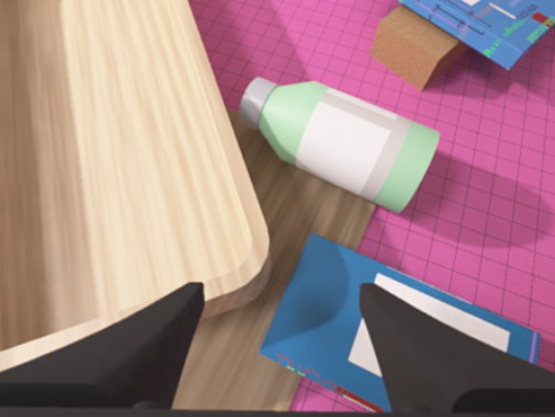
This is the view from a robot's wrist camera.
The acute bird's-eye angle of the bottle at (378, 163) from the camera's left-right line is 28°.
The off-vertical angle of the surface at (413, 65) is 0°.
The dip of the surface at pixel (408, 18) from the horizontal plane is 0°.
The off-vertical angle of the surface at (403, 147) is 79°.
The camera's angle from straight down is 21°.
